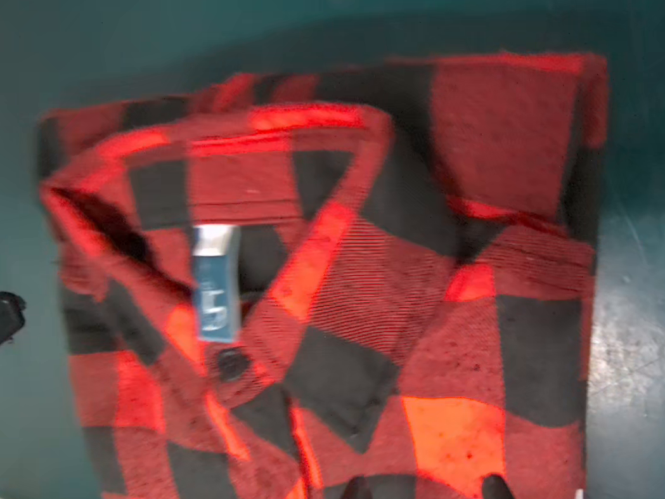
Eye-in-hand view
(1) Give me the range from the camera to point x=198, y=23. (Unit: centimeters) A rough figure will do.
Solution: It's about 19 centimeters away.
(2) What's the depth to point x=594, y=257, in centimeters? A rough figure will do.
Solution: I'd estimate 13 centimeters.
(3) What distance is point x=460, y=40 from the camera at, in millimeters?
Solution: 140 millimeters or so.
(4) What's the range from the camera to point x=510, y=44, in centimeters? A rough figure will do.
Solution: Somewhere near 13 centimeters.
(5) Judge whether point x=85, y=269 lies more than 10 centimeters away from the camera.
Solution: yes
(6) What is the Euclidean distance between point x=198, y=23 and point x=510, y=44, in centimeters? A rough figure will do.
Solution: 13 centimeters or so.
